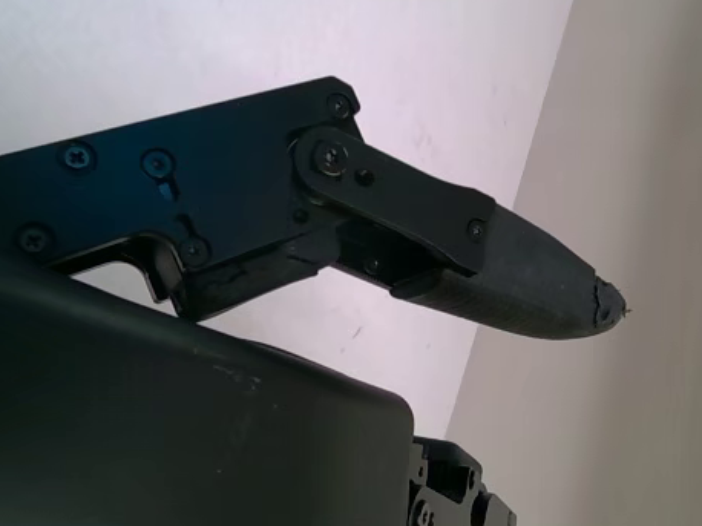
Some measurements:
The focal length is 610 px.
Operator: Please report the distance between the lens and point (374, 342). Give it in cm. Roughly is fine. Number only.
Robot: 44
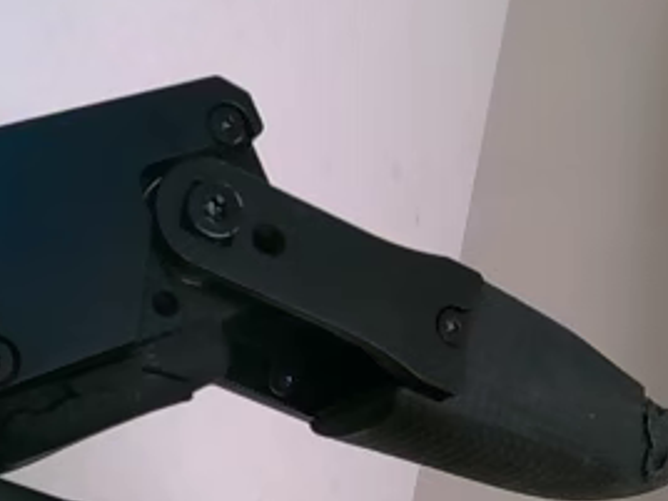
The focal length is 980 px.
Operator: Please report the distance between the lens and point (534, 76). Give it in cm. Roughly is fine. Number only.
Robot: 74
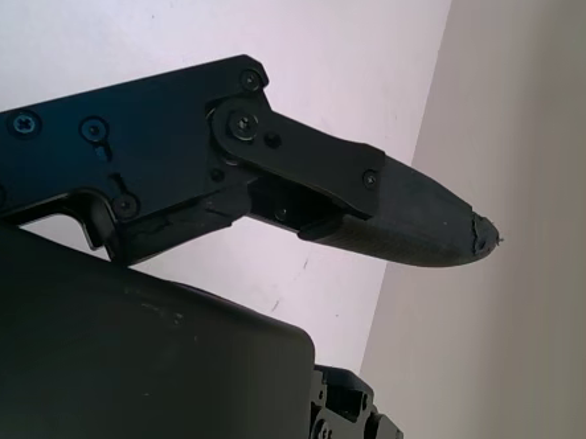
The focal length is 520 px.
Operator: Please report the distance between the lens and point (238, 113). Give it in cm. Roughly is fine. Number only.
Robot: 8
